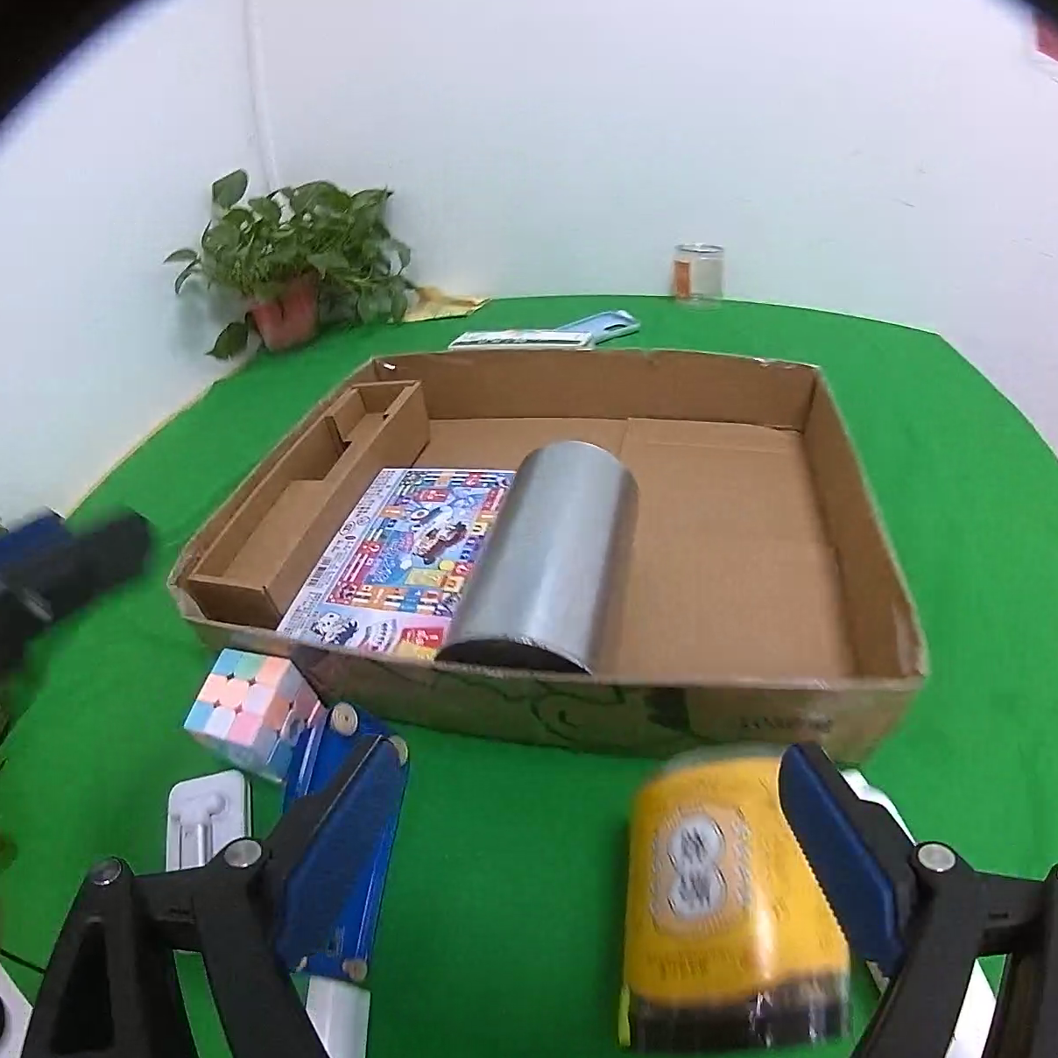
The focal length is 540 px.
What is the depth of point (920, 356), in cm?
66.6
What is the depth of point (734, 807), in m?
0.17
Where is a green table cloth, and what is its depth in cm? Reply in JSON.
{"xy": [1004, 715], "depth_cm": 25.6}
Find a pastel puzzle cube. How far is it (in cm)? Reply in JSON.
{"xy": [255, 703], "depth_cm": 23.6}
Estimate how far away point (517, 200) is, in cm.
77.1
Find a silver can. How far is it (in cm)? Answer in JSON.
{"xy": [541, 592], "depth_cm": 23.9}
